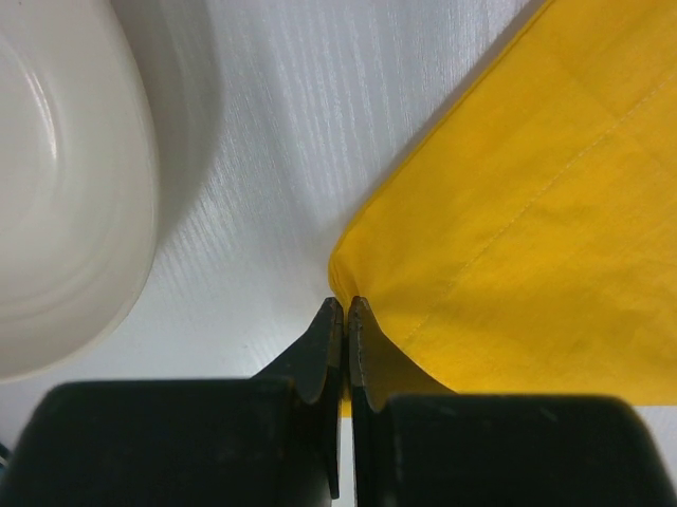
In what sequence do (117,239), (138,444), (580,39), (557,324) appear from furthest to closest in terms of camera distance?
(557,324) → (117,239) → (580,39) → (138,444)

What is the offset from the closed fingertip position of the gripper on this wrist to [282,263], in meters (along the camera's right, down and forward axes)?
(-0.024, -0.016, 0.007)

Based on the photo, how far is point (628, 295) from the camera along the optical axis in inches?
6.01

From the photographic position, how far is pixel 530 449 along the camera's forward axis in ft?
0.10

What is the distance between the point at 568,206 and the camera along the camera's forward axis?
0.14 metres

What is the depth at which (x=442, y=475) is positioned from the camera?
29mm

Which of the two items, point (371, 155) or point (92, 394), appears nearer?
point (92, 394)

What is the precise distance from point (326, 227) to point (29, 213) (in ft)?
0.34

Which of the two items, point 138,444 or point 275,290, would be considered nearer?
point 138,444

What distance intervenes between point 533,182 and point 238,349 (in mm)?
135

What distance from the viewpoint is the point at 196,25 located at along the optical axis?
4.39 inches

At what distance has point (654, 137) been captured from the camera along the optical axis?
124 millimetres

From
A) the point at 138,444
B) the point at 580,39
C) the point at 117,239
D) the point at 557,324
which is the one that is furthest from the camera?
the point at 557,324

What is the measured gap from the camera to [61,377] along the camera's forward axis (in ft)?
0.62

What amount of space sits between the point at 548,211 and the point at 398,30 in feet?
0.25

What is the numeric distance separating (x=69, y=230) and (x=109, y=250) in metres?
0.02

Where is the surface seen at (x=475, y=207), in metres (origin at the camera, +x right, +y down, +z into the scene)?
(0.044, -0.016, 0.139)

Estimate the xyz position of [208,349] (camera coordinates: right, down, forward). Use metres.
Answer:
(-0.059, 0.042, 0.181)

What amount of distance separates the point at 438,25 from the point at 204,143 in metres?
0.08

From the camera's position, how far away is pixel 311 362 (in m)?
0.09

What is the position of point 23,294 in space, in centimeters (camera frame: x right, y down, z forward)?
(-12.5, 1.6, 15.9)

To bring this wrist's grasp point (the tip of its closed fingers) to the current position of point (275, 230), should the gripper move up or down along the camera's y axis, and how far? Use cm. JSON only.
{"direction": "up", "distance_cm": 2.8}

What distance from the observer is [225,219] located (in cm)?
14.5

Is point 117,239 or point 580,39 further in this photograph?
point 117,239

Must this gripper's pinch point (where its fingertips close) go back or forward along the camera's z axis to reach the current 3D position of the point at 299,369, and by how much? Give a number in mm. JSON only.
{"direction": "back", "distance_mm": 65}

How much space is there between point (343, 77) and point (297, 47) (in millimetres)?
15

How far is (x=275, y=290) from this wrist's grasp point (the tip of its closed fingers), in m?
0.03
